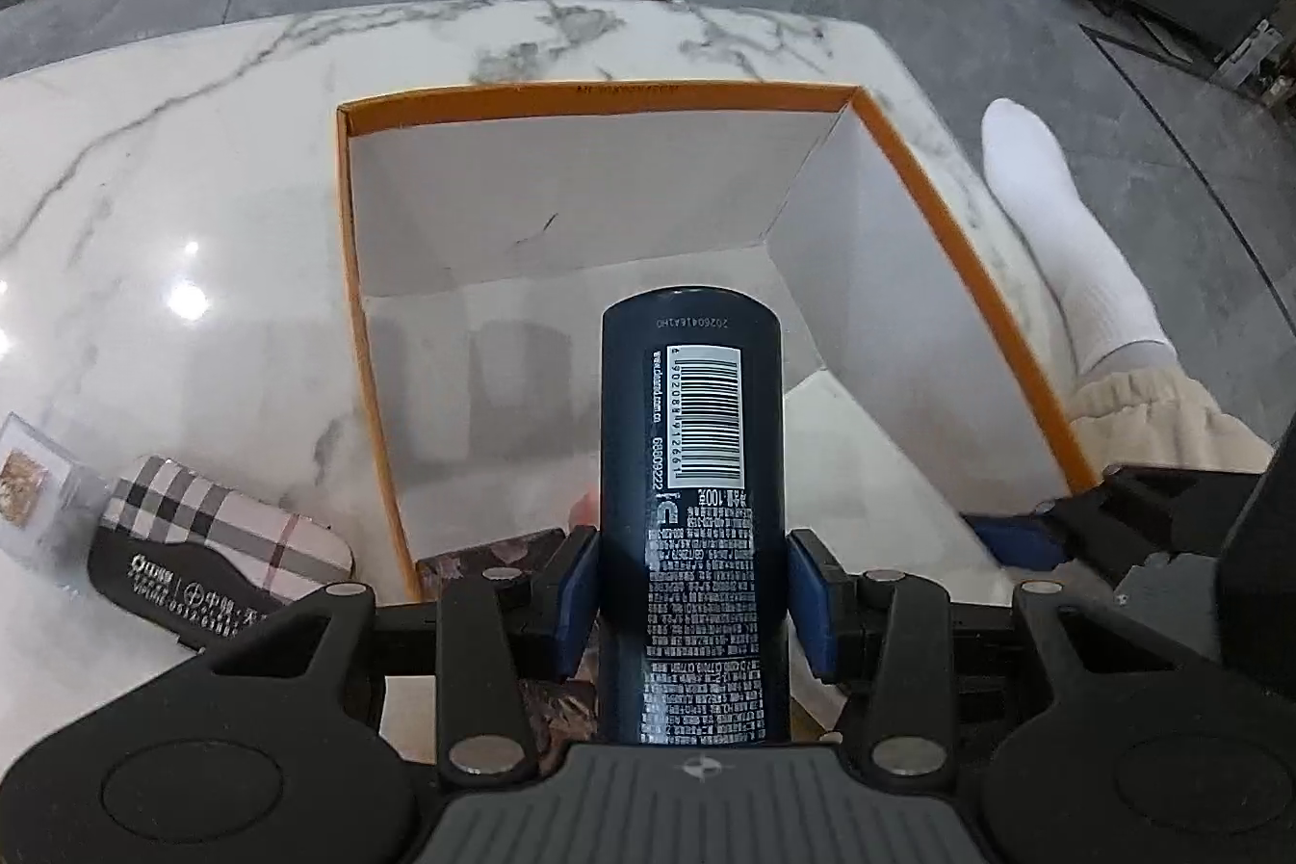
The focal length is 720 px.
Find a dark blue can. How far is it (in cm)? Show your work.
Pixel: (693, 503)
Endpoints: (600, 517), (784, 516)
Span in pixels = √((784 − 600)² + (517 − 516)²) = 184 px
Real span ≈ 3.6 cm
Distance = focal length × real span / span in pixels = 720 × 3.6 / 184 = 14.1 cm
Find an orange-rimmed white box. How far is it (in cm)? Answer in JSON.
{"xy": [602, 95], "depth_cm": 24.4}
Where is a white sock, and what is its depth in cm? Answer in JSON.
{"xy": [1074, 243], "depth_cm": 44.3}
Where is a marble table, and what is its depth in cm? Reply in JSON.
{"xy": [120, 195], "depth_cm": 27.5}
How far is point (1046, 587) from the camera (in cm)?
9.2
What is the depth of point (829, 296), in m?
0.345
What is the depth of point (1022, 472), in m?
0.254
